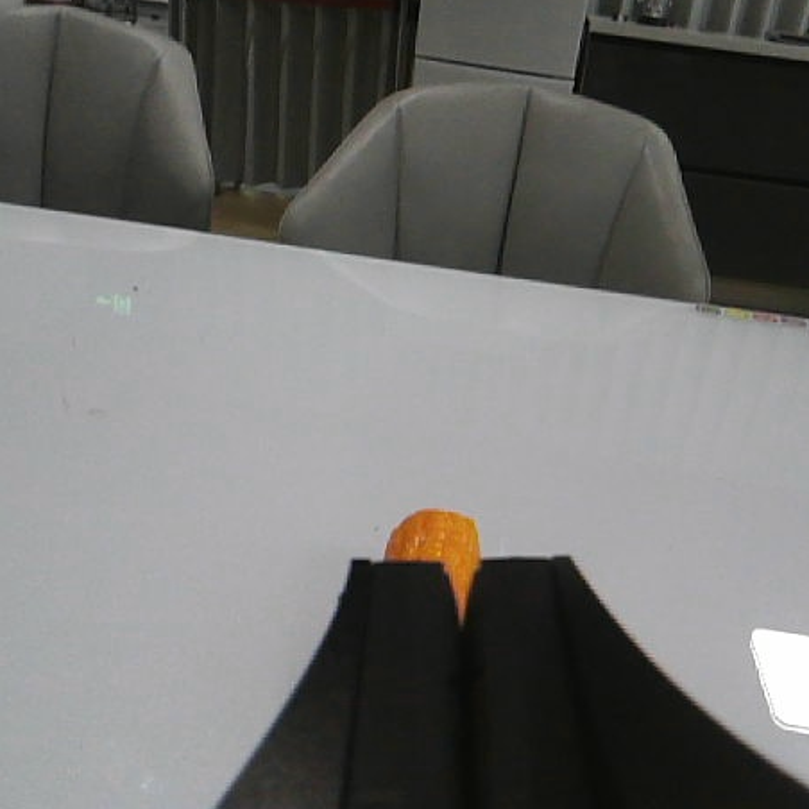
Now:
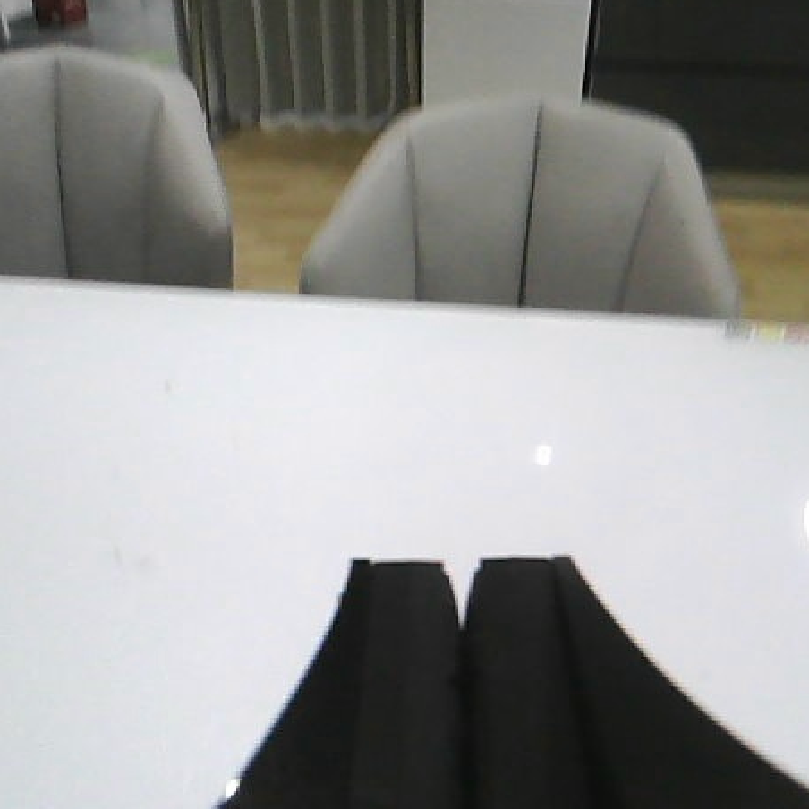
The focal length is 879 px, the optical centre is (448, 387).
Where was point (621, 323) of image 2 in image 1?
[596, 288]
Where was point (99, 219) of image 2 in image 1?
[80, 173]
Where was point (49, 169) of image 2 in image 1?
[36, 120]
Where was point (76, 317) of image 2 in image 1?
[48, 223]
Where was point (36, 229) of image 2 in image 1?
[14, 179]
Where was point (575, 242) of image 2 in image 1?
[553, 226]
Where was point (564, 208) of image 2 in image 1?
[545, 193]
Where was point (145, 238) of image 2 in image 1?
[125, 195]
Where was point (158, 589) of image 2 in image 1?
[110, 420]
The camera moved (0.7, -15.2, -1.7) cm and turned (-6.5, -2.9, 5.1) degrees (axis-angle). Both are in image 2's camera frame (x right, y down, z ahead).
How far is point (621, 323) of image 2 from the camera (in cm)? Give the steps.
Match in image 1: (596, 288)
Lens distortion: small
Without the rotation = (596, 288) rotated by (6.5, 2.9, -5.1) degrees = (631, 169)
Parallax in y = 169 - 323 = -154 px
Pixels from centre = 169 - 387 = -218 px
Depth = (focal length · move down - pixels from centre · move ahead) / parallax = (879 · (-15.2) - (-218) · (-1.7)) / (-154) = (-13360.8 - 370.6) / (-154) = -13731.4 / (-154) = 89.2 cm
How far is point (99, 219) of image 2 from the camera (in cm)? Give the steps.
Match in image 1: (80, 173)
Lens distortion: small
Without the rotation = (80, 173) rotated by (6.5, 2.9, -5.1) degrees = (98, 102)
Parallax in y = 102 - 219 = -117 px
Pixels from centre = 102 - 387 = -285 px
Depth = (focal length · move down - pixels from centre · move ahead) / parallax = (879 · (-15.2) - (-285) · (-1.7)) / (-117) = (-13360.8 - 484.5) / (-117) = -13845.3 / (-117) = 118.3 cm
